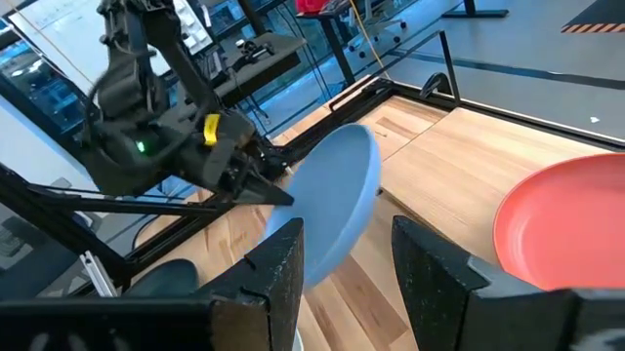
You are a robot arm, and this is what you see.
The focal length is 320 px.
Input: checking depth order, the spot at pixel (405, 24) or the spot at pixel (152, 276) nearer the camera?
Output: the spot at pixel (152, 276)
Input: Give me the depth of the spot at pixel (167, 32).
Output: approx. 0.527m
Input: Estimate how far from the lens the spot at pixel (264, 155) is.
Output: approx. 0.711m
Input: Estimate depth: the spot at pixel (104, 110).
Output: approx. 0.341m
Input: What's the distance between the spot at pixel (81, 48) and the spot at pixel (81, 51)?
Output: approx. 0.023m
